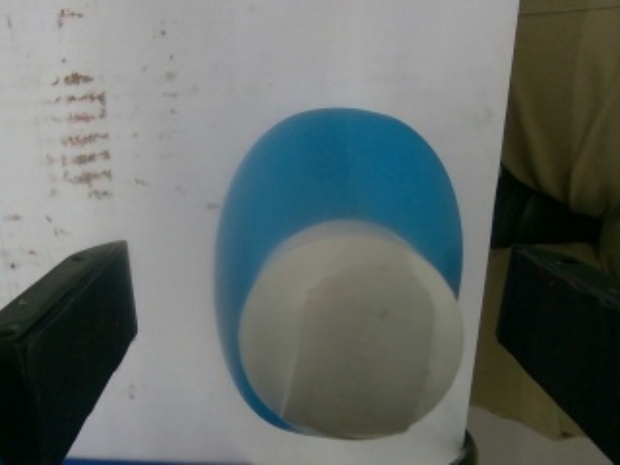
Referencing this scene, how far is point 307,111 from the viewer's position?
0.237m

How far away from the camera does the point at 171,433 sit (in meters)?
0.281

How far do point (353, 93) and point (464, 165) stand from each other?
75 millimetres

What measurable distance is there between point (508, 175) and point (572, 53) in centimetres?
15.2

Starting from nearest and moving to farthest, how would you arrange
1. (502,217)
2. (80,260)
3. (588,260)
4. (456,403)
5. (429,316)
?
(429,316) < (80,260) < (456,403) < (588,260) < (502,217)

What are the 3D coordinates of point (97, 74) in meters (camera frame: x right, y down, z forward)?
(-0.121, -0.090, 0.229)

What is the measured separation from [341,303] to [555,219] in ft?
1.540

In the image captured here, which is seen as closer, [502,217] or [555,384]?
[555,384]

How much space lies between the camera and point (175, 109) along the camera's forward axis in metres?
0.235

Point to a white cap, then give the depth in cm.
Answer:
[347,328], 5.4 cm

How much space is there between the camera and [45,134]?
0.235 m

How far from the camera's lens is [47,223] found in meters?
0.246

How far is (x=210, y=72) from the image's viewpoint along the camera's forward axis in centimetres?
23.1

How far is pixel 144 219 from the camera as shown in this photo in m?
0.247

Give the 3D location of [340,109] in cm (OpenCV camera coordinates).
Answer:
(1.6, -6.9, 23.7)

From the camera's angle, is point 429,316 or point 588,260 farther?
point 588,260

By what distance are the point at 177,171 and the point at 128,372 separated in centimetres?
13.9

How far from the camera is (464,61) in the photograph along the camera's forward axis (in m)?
0.236
